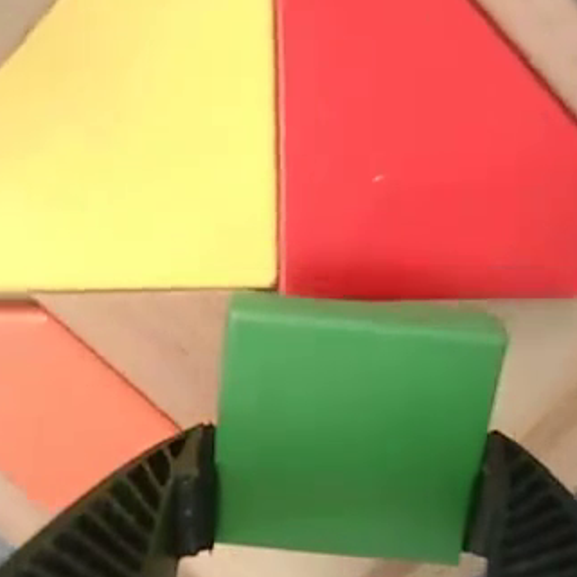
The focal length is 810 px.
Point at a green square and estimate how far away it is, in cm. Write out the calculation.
Pixel: (358, 428)
Opposite edges: (220, 416), (483, 438)
Size in pixels = √((483 − 220)² + (438 − 416)²) = 264 px
Real size ≈ 3.5 cm
Distance from the camera = focal length × real size / size in pixels = 810 × 3.5 / 264 = 10.7 cm
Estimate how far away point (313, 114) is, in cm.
11.9
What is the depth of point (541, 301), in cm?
13.8
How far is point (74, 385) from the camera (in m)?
0.130
